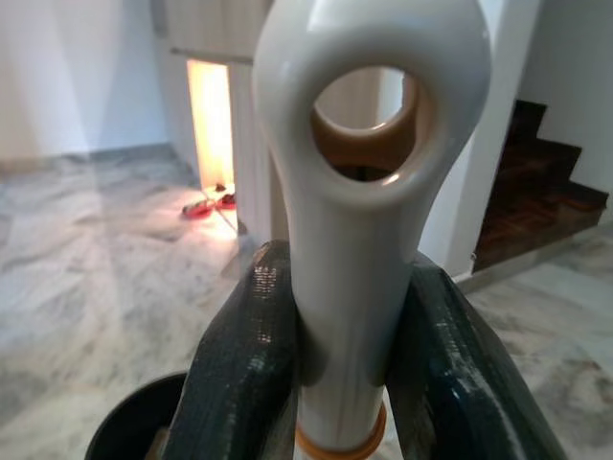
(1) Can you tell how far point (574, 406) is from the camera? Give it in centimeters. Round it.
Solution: About 97 centimeters
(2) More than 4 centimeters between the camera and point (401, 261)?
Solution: Yes
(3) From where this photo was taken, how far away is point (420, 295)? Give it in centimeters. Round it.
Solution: About 7 centimeters
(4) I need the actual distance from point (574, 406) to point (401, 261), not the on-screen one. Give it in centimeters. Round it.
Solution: About 119 centimeters
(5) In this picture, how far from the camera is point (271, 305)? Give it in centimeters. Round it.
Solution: About 7 centimeters
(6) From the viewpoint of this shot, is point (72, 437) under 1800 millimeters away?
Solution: Yes
